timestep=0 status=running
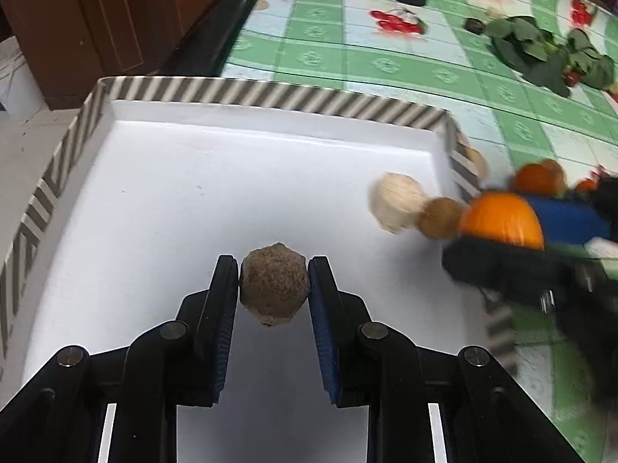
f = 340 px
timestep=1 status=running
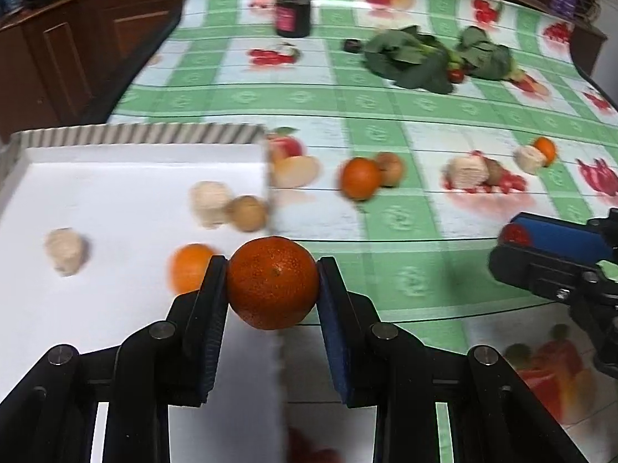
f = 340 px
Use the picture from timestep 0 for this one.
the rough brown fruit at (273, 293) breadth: 23 millimetres
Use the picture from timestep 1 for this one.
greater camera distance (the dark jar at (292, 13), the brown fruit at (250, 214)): the dark jar
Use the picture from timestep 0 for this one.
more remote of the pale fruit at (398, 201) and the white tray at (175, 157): the white tray
